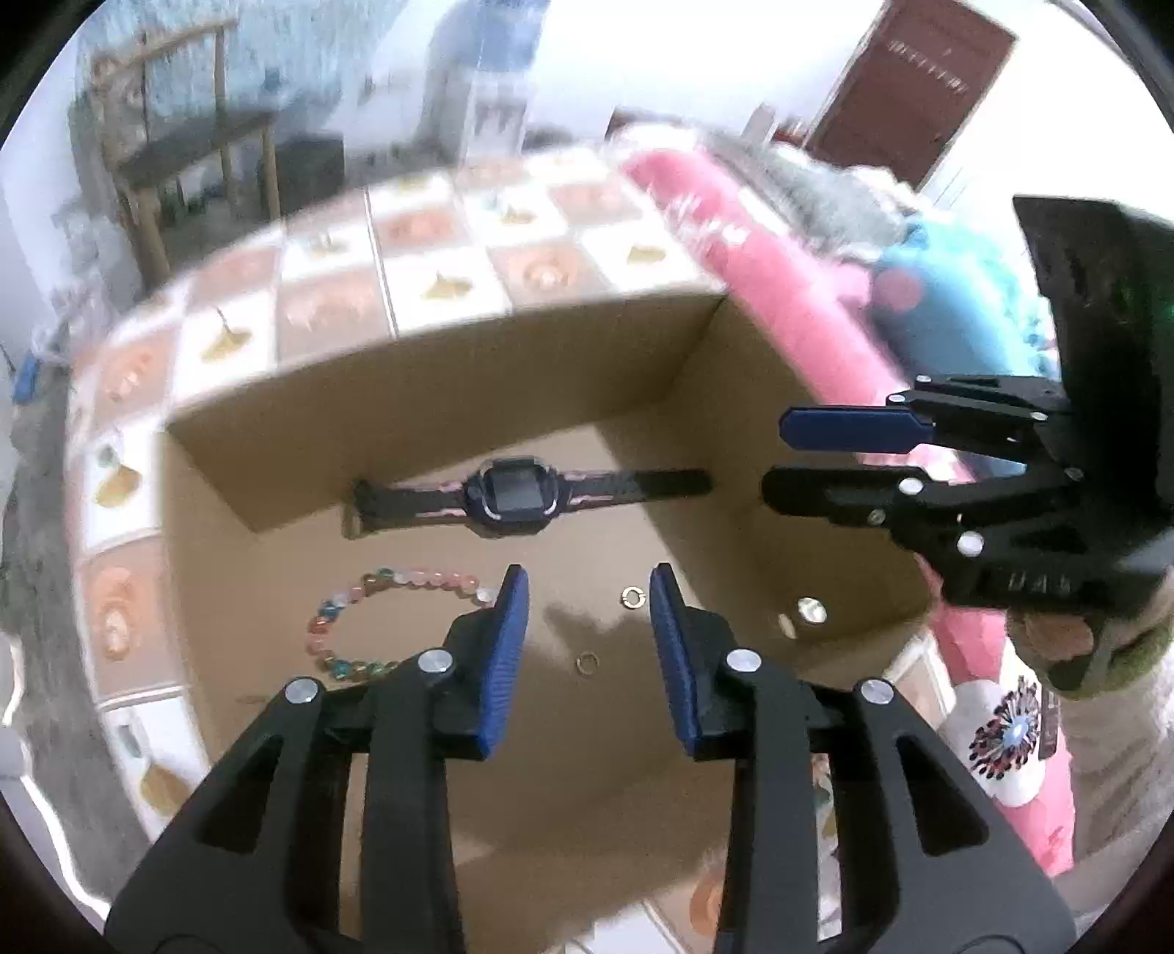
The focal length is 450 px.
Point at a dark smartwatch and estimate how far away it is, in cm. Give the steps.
Position in the image: (515, 494)
Endpoints: (528, 457), (529, 532)
Size in the image = √((529 - 528)² + (532 - 457)²) = 75 px
Physical size ≈ 4.4 cm
Distance = focal length × physical size / size in the image = 450 × 4.4 / 75 = 26.4 cm
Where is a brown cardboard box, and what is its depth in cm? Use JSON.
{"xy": [588, 813], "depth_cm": 18.1}
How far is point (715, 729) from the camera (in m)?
0.064
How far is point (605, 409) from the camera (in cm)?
29.5
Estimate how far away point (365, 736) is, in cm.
6.1
